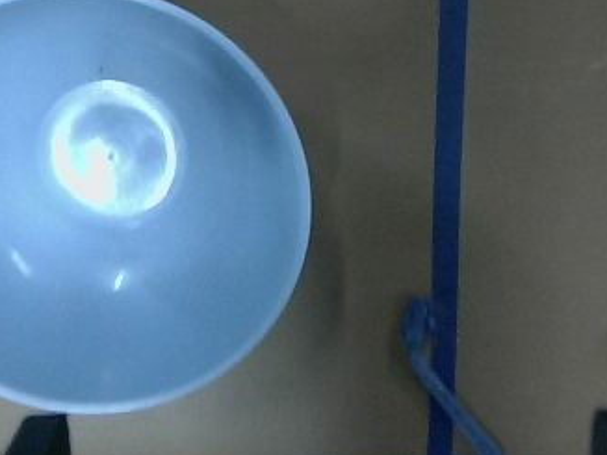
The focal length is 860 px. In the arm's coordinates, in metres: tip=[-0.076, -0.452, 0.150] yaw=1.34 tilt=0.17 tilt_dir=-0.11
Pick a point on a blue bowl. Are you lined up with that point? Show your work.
Blue bowl: at (84, 173)
Spot straight below the gripper: (300, 198)
Offset right in the picture ≈ -0.076 m
Offset up in the picture ≈ -0.005 m, ignoring height (the point only appears above the landing spot because of the viewpoint)
Picture right, in the arm's axes = (cos(yaw), sin(yaw)) = (cos(1.34), sin(1.34)) = (0.229, 0.973)
Picture up, in the arm's axes = (-sin(yaw), cos(yaw)) = (-0.973, 0.229)
Move = offset right × picture right + offset up × picture up = -0.076 × (0.229, 0.973) + (-0.005) × (-0.973, 0.229) = (-0.013, -0.075) m
Goal = tip + move = (-0.076, -0.452) + (-0.013, -0.075) = (-0.089, -0.527) m
Distance to move = √((-0.013)² + (-0.075)²) = 0.076 m
Lined up (within 0.02 m)? 0.076 ≥ 0.02, so no
